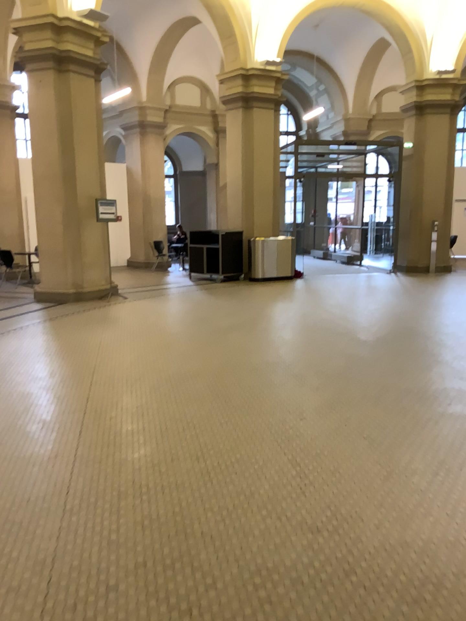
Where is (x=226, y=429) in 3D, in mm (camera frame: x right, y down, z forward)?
(-58, 852, 3625)

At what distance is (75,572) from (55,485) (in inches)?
31.5

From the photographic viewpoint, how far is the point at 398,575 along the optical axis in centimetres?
215

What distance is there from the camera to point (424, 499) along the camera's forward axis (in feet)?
8.93

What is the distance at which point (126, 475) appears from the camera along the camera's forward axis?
9.84ft

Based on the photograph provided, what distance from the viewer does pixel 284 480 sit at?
2.92m

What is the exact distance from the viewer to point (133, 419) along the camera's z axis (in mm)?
3818

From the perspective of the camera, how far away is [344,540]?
7.81 feet

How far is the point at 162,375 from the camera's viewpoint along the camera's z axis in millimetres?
4793

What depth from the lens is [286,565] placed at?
2.21 metres

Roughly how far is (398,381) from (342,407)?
860mm

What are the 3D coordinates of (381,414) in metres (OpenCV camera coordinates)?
(1.10, 0.80, 3.85)

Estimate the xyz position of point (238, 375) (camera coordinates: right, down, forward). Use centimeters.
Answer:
(4, 63, 479)

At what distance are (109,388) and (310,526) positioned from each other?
97.8 inches

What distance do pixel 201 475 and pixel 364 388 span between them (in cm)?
196

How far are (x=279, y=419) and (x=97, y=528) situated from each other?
5.42 feet

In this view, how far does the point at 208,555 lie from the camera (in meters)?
2.28
